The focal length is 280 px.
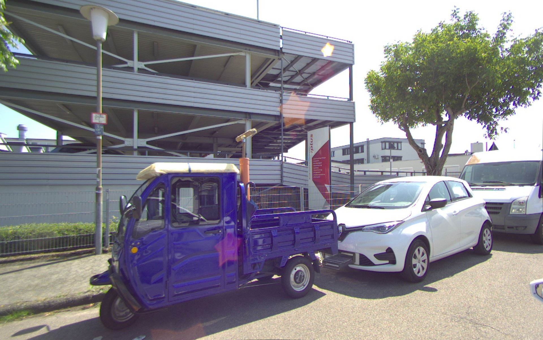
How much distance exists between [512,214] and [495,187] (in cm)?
68

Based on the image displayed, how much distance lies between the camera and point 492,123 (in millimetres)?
14367

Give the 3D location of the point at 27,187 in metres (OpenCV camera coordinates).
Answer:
(-8.39, 0.52, 9.48)

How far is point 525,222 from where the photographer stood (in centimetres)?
617

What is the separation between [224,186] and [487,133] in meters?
16.3

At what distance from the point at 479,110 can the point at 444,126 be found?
1.81 m

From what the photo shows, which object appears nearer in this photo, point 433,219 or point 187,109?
point 433,219

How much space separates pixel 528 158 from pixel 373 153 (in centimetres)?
6497

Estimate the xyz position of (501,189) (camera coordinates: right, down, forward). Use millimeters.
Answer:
(5429, 391, 6650)

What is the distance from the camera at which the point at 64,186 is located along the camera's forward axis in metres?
9.95

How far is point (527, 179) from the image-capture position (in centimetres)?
678

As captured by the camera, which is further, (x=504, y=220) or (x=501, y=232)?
(x=501, y=232)

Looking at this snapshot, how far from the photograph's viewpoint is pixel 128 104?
35.9 feet

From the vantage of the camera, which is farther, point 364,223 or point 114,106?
point 114,106

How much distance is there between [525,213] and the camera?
616cm

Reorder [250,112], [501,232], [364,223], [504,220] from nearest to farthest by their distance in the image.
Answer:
1. [364,223]
2. [504,220]
3. [501,232]
4. [250,112]

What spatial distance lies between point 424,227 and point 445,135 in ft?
42.2

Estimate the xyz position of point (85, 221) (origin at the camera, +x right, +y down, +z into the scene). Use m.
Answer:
(-6.86, 1.73, 10.14)

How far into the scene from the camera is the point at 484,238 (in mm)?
5497

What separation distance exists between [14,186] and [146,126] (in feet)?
24.0

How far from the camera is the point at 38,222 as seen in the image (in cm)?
961

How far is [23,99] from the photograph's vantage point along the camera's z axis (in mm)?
9713

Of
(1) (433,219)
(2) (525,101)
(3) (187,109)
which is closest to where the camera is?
(1) (433,219)
